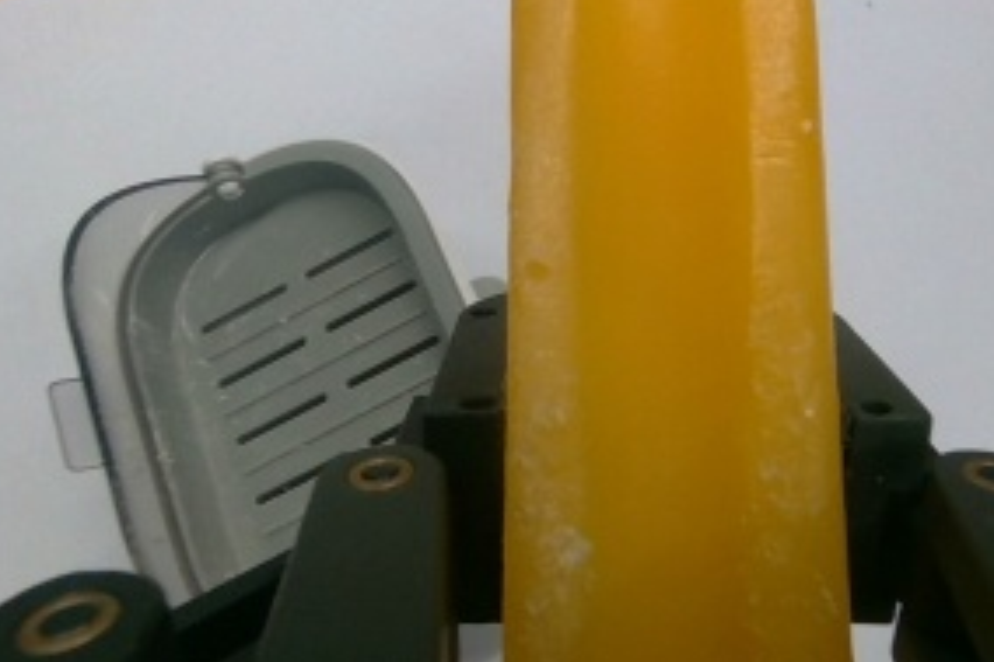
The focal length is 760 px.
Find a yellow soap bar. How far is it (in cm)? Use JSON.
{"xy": [673, 611], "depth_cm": 7.0}
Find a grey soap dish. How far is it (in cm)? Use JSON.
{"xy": [264, 309], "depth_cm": 19.8}
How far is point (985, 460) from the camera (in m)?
0.078
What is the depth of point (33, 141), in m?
0.245
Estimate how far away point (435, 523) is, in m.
0.070
